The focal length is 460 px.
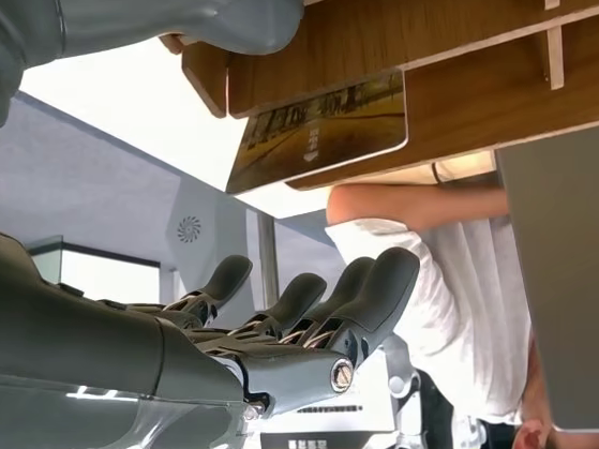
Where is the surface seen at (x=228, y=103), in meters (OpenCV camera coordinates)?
(-0.022, -0.037, 0.144)

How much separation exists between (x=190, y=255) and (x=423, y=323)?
0.944 metres

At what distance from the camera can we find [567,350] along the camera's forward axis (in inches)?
8.53

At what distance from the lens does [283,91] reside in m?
0.135

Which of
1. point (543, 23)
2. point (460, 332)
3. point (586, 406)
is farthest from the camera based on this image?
point (460, 332)

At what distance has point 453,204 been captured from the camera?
0.524 meters

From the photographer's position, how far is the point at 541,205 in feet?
0.823

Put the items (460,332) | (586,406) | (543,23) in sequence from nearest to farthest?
(543,23), (586,406), (460,332)

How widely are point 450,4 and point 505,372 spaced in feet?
1.657

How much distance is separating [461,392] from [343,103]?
0.496m

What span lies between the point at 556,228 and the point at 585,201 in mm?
20

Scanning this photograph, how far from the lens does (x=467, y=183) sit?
536mm

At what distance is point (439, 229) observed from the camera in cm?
57.2

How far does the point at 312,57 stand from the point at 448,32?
0.038 m

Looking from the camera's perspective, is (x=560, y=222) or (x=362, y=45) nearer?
(x=362, y=45)

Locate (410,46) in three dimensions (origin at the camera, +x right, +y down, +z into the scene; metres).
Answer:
(0.029, -0.046, 0.119)

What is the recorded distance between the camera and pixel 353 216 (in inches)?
18.95

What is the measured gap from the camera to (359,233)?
47.4 centimetres

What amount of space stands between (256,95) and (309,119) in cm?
2.1

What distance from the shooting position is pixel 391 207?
48.8 cm

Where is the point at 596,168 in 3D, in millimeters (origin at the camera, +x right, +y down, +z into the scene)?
(158, -30, 241)

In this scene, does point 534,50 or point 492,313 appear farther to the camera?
point 492,313

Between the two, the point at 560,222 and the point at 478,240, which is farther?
the point at 478,240
